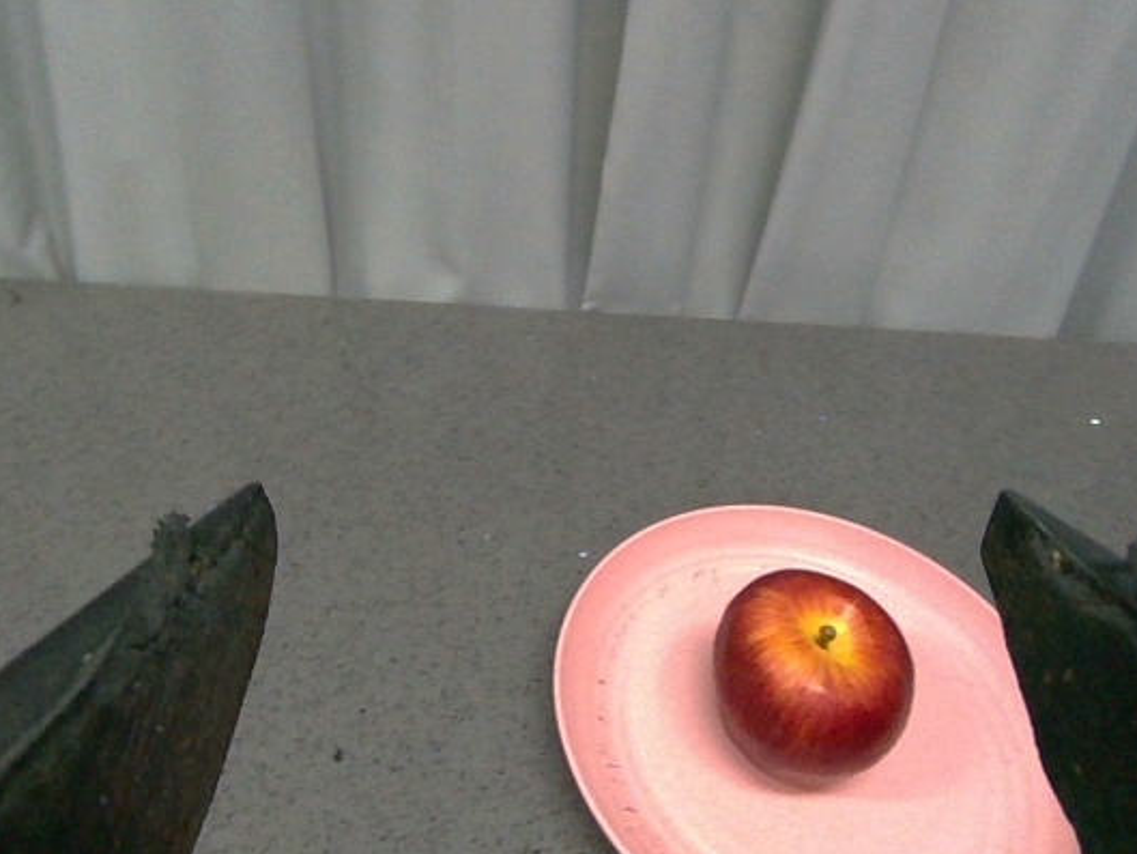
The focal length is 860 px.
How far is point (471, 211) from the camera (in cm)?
65.6
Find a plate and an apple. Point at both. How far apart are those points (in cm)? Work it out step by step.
Plate: pixel (961, 788), depth ~ 36.5 cm
Apple: pixel (813, 659), depth ~ 33.7 cm
Difference in the image plane ~ 9.8 cm
Depth difference = 36.5 - 33.7 = 2.8 cm
Total distance = sqrt(difference in the image plane**2 + depth difference**2) = sqrt(9.8**2 + 2.8**2) = 10.2 cm
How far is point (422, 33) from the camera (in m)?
0.587
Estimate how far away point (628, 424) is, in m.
0.580
